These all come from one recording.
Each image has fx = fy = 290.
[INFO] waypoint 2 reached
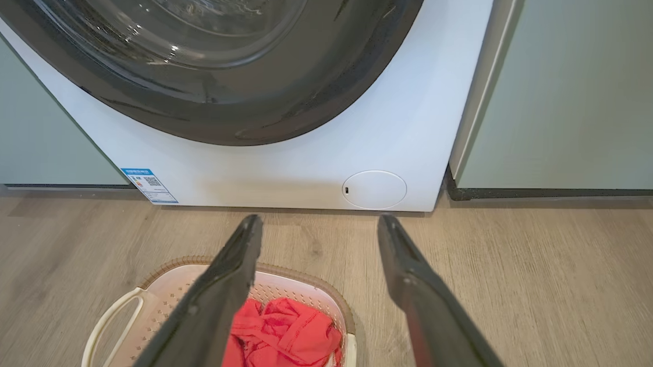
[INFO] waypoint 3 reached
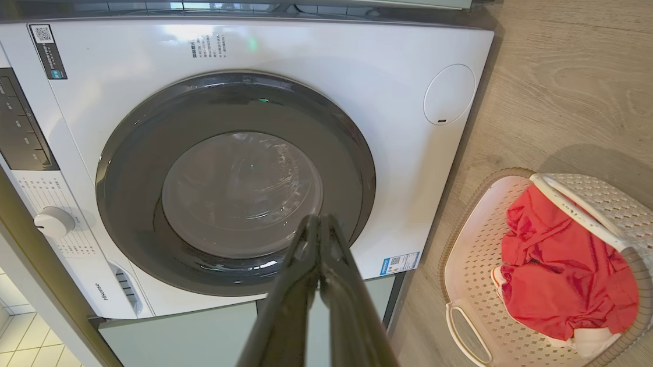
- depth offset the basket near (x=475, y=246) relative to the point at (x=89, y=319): -11.1 cm
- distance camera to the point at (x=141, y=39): 38.0 cm
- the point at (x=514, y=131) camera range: 52.9 cm
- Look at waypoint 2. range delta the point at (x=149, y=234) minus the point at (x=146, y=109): 24.3 cm
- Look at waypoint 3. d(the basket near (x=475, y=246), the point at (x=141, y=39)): 61.9 cm
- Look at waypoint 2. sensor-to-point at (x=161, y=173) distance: 53.3 cm
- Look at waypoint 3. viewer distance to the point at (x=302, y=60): 44.3 cm
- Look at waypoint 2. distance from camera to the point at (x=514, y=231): 54.6 cm
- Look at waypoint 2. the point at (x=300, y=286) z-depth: 38.0 cm
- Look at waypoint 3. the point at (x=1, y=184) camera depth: 42.5 cm
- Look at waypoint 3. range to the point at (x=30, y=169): 42.6 cm
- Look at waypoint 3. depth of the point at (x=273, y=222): 62.3 cm
